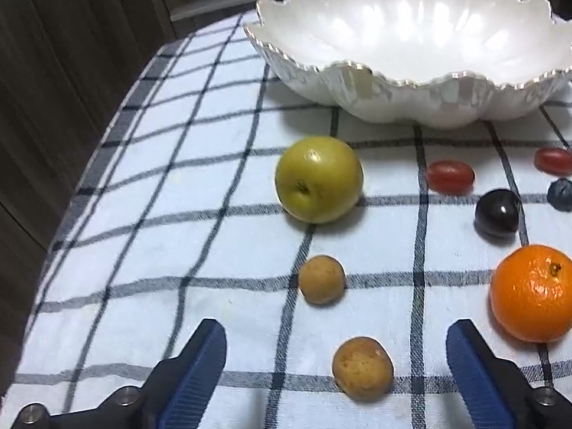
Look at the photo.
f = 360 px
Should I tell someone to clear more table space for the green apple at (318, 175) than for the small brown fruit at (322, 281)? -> Yes.
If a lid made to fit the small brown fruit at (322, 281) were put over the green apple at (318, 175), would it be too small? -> Yes.
